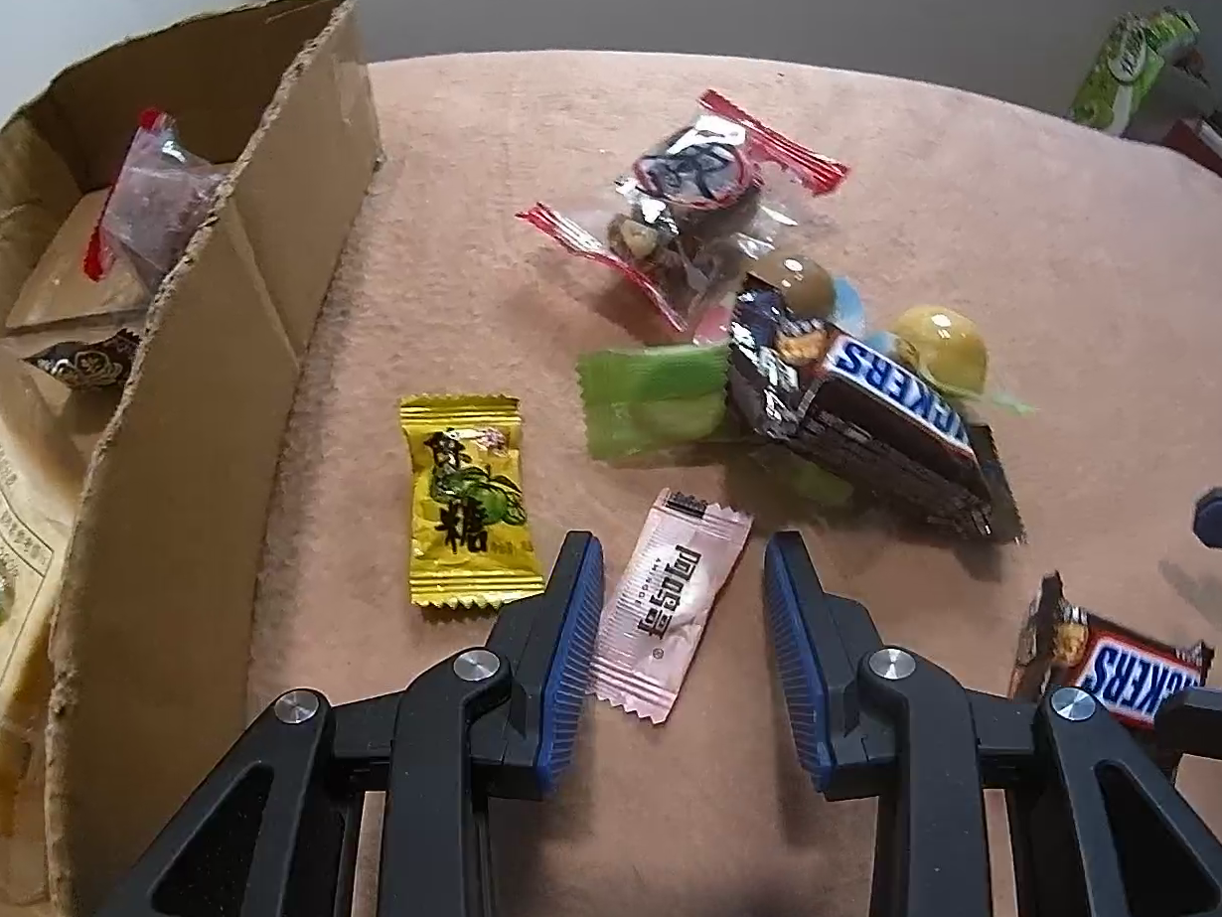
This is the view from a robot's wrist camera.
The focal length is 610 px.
Input: If a crop mistakenly cut the part of the brown cardboard box at pixel (267, 88) out of the photo, which half was kept, right or left?
Output: Right.
Input: Would the brown cardboard box at pixel (267, 88) be left of centre in a horizontally flipped copy of this image?
Output: No.
